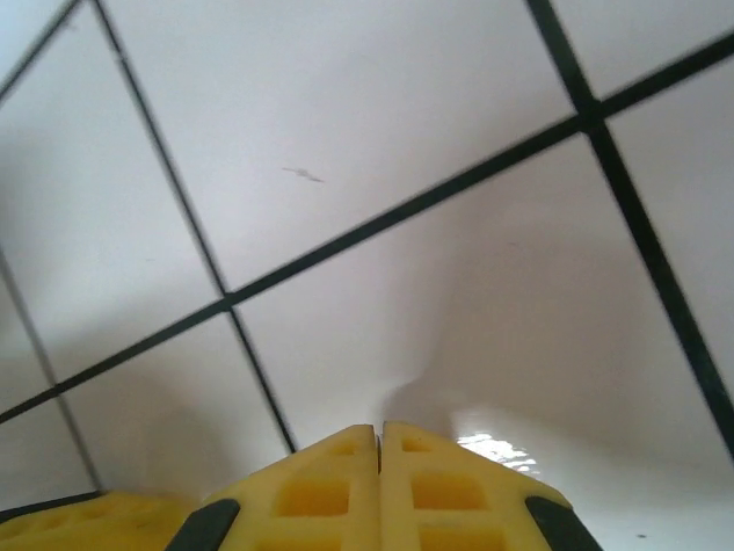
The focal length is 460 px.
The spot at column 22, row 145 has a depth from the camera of 16 cm.
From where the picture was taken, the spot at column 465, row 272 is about 10 cm away.
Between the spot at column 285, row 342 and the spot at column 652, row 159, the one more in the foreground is the spot at column 652, row 159.
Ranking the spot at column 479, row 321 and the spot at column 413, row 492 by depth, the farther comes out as the spot at column 479, row 321.
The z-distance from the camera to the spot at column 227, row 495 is 6 cm.
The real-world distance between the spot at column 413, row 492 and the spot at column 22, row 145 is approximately 17 cm.
